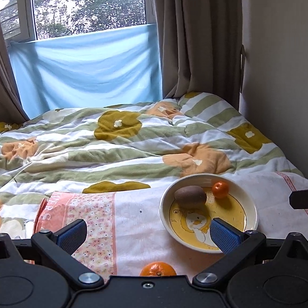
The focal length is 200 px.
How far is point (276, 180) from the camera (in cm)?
45.3
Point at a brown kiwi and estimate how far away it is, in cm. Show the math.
Position in the image: (189, 196)
Edges: (174, 199), (205, 193)
Size in pixels = √((205 - 174)² + (199 - 193)²) = 32 px
True size ≈ 6.3 cm
Depth = focal length · true size / size in pixels = 200 · 6.3 / 32 = 39.4 cm
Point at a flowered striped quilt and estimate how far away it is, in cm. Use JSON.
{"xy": [111, 150], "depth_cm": 88.6}
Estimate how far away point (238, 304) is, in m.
0.045
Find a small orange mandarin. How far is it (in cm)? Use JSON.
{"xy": [220, 189], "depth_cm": 40.3}
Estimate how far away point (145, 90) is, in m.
1.473
